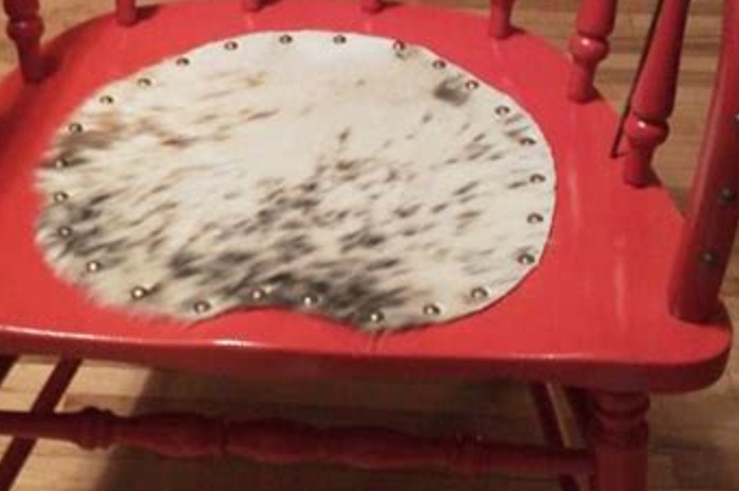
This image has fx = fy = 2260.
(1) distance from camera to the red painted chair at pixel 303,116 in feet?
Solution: 5.0
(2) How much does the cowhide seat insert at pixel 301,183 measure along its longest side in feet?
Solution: 1.1
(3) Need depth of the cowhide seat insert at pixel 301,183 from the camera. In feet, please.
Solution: 4.8
